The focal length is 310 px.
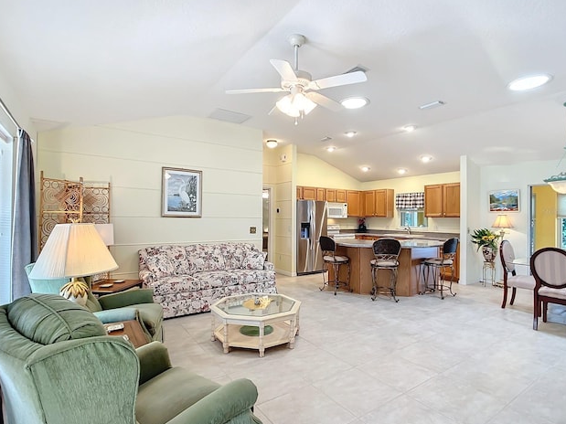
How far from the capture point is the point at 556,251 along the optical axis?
143 inches

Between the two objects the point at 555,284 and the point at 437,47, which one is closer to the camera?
the point at 437,47

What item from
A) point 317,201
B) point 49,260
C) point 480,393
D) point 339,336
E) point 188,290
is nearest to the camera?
point 49,260

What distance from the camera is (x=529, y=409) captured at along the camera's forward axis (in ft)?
7.16

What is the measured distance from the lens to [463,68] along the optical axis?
11.0 ft

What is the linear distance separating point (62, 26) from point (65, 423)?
2344 mm

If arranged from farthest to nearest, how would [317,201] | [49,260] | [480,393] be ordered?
[317,201] → [480,393] → [49,260]

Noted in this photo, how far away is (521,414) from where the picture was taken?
2135 millimetres

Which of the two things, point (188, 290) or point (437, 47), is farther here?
point (188, 290)

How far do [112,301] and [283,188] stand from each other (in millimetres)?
4832

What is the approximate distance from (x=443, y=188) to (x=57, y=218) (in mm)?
7283

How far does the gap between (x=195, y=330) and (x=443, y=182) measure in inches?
252

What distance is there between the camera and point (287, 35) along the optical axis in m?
2.76

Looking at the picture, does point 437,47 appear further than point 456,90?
No

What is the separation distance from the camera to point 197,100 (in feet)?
14.3

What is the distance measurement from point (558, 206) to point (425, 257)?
13.8 ft

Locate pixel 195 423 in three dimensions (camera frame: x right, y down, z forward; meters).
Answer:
(-0.35, 0.84, 1.22)

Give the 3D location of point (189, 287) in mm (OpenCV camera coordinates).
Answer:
(-1303, 1054, 4295)

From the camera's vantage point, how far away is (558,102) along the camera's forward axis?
4184 millimetres

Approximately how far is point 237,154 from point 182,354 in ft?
12.0

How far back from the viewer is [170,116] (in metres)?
5.08

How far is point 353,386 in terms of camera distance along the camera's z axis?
2.47 metres

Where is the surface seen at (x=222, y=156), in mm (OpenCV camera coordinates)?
(-1100, -1011, 5596)
